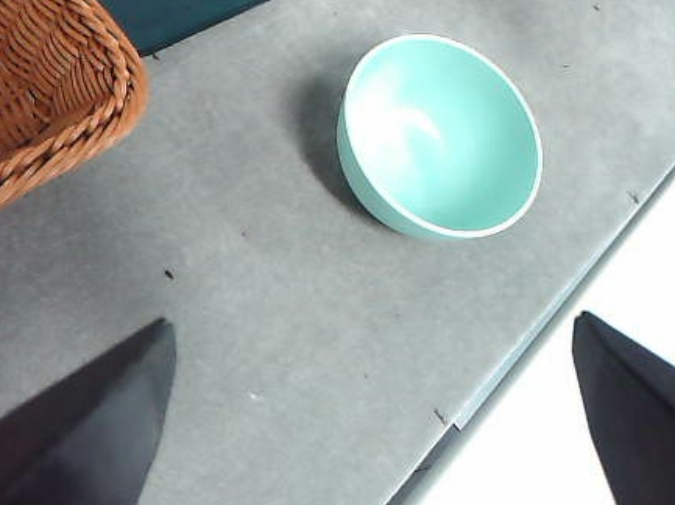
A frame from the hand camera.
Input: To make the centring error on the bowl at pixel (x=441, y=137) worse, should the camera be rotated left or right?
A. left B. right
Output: A. left
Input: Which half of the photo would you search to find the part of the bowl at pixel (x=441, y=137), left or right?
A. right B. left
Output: A. right
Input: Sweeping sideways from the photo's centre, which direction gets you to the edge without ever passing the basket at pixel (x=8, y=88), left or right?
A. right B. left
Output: A. right
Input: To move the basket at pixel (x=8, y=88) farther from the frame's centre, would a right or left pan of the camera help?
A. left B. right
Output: B. right
